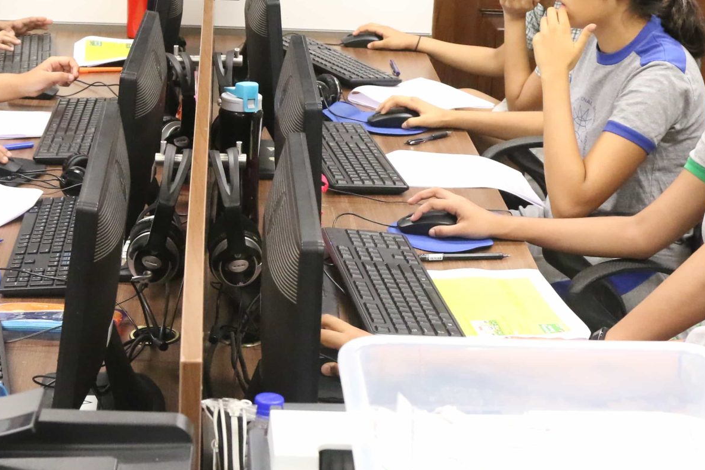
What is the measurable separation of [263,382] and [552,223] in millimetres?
969

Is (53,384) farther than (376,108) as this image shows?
No

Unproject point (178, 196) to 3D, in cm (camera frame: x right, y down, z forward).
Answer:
(-28, -6, 216)

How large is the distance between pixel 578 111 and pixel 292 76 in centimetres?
107

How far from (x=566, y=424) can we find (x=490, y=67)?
2.71m

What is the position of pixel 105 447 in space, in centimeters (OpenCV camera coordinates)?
(-21, 18, 110)

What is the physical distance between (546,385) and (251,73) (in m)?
1.48

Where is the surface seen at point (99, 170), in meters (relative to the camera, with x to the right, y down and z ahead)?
(-0.29, -0.07, 1.49)

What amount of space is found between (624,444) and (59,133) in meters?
1.98

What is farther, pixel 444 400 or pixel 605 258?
pixel 605 258

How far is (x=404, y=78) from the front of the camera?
11.8 feet

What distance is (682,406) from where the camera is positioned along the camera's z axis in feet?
4.07

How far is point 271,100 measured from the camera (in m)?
2.44

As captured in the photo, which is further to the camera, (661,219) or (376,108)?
(376,108)

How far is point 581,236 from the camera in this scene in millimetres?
2461

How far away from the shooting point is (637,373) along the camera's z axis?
1242 millimetres

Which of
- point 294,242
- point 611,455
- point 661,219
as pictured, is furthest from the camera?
point 661,219

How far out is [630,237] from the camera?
2.47 m

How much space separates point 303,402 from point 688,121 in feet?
4.92

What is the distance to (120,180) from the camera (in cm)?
168

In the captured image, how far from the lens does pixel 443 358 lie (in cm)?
123

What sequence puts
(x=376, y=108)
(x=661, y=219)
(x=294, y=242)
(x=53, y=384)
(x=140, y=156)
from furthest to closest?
1. (x=376, y=108)
2. (x=661, y=219)
3. (x=140, y=156)
4. (x=53, y=384)
5. (x=294, y=242)

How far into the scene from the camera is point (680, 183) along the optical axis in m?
2.41
